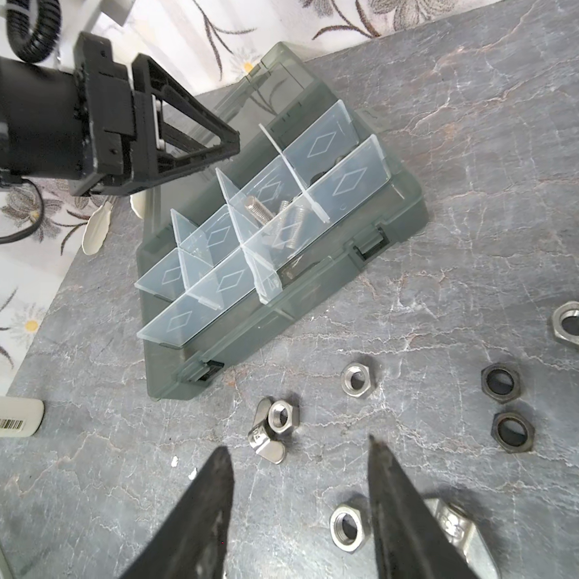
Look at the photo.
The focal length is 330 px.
Query: Distance, please: fingertips to the silver screw near x=255, y=208.
A. 463 mm B. 272 mm C. 1345 mm D. 790 mm
Result: B
Query: Left or right of the gripper: the silver nut near x=577, y=322?
A. left B. right
Result: B
Query: From the fingertips, how far forward (along the gripper axis) is the silver nut near x=577, y=322?
A. 51 mm B. 103 mm
Result: B
